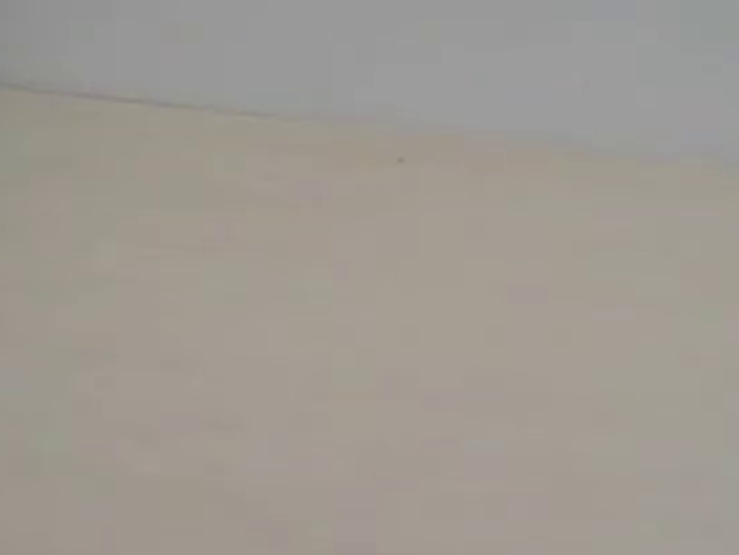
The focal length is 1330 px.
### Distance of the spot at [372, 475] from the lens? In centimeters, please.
about 43.1cm

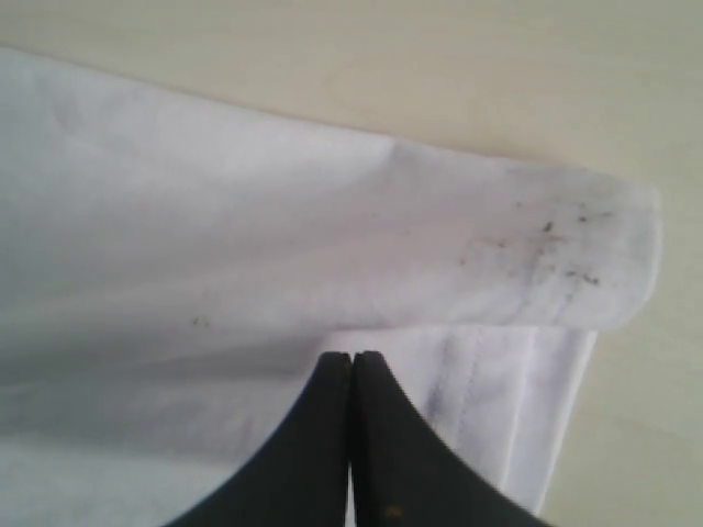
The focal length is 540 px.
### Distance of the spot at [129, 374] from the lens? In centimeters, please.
about 15.7cm

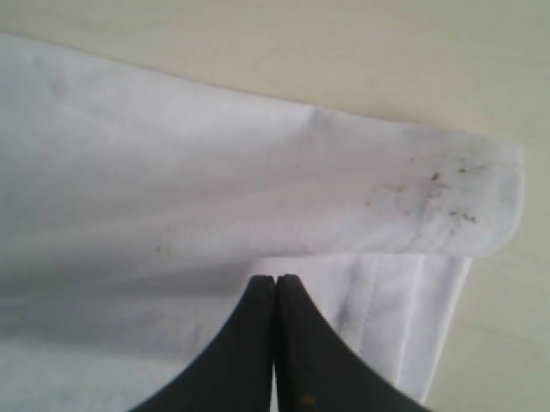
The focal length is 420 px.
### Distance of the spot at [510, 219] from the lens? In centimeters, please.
about 13.5cm

